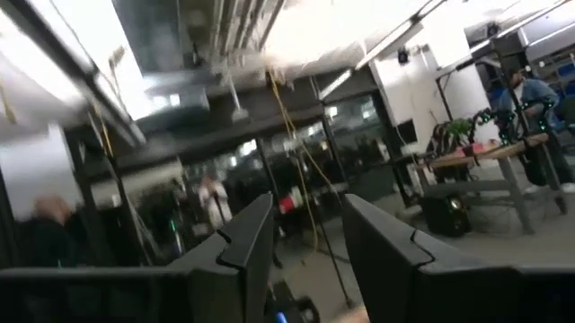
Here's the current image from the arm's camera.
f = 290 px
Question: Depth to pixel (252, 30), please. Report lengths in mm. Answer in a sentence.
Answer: Pixel (252, 30) lies at roughly 3126 mm from the camera.

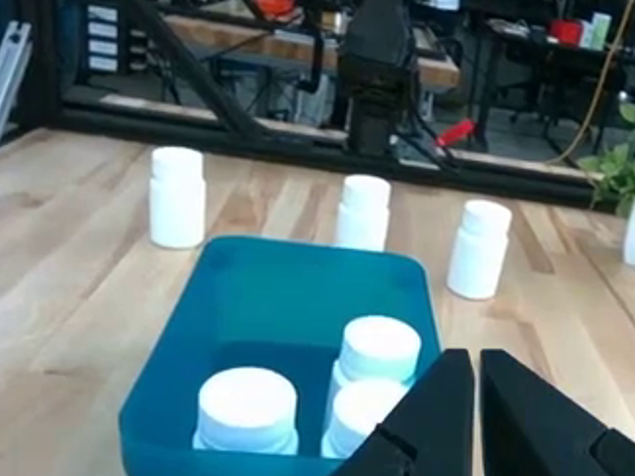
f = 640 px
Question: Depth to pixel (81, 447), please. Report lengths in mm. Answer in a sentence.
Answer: Pixel (81, 447) lies at roughly 313 mm from the camera.

